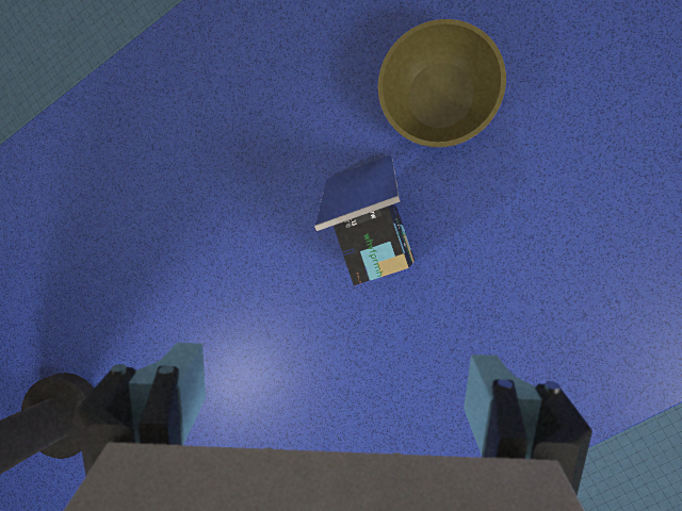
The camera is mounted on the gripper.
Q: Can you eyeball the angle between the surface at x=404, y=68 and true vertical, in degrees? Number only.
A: 37
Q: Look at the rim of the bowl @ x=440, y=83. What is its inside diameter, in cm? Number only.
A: 9.9
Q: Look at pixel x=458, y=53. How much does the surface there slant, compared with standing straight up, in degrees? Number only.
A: 41
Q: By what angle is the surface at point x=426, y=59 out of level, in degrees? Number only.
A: 45
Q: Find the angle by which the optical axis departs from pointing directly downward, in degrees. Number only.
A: 11
